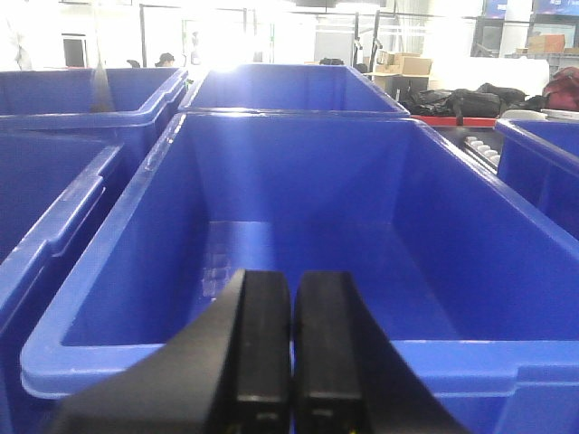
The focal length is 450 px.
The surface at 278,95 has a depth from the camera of 42.4 inches.
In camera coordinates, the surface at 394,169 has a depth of 26.2 inches.
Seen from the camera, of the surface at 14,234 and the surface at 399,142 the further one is the surface at 399,142.
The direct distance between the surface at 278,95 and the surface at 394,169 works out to 19.5 inches.
